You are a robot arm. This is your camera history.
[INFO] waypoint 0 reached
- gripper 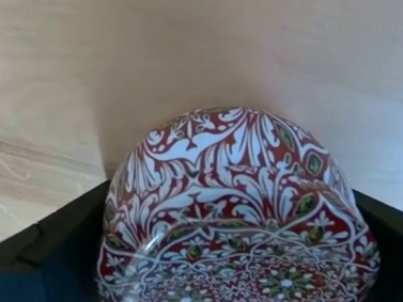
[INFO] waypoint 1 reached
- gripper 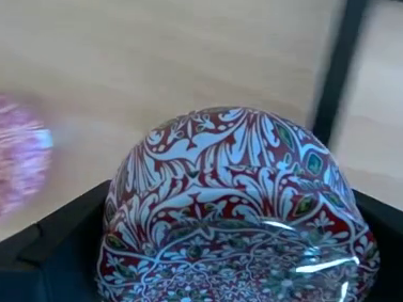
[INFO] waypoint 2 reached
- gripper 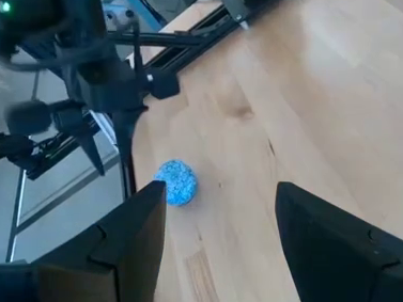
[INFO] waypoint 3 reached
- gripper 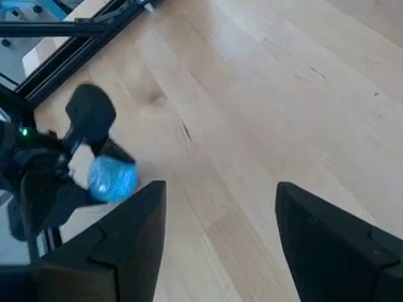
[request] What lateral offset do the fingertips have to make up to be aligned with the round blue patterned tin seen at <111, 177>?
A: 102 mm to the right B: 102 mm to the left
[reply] B
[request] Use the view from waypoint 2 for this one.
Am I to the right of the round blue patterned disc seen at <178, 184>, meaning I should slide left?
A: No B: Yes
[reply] B
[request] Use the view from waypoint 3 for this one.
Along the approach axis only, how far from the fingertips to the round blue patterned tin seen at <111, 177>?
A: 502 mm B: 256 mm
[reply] B
